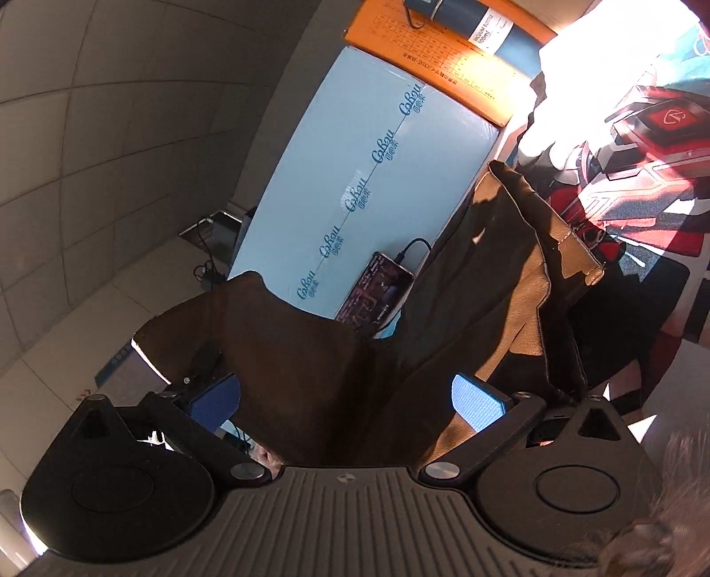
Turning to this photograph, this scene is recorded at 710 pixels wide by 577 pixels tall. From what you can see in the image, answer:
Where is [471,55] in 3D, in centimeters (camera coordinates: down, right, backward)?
(-35.2, 18.9, -36.6)

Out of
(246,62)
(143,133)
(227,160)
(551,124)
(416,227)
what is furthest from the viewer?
(227,160)

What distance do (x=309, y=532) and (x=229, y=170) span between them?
4.461 m

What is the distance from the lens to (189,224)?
373.9cm

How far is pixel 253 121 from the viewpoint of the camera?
12.027 ft

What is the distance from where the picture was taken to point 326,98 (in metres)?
0.445

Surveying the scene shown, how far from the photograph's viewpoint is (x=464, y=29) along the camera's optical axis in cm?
31.3

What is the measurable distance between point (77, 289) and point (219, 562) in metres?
3.067

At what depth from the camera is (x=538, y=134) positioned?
0.777 ft

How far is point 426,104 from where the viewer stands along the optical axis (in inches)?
16.77

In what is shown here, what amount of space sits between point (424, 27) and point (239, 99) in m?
3.424

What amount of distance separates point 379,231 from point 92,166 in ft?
7.483

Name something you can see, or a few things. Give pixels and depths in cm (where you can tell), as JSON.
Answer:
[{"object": "printed mat", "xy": [643, 133]}, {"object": "phone", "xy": [377, 291], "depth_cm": 52.6}]

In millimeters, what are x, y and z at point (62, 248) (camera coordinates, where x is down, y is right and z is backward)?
(-345, -2053, -1762)

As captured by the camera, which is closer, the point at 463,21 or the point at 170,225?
the point at 463,21

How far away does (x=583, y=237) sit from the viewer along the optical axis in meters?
0.154

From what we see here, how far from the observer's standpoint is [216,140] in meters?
3.172

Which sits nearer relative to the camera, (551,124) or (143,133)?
(551,124)
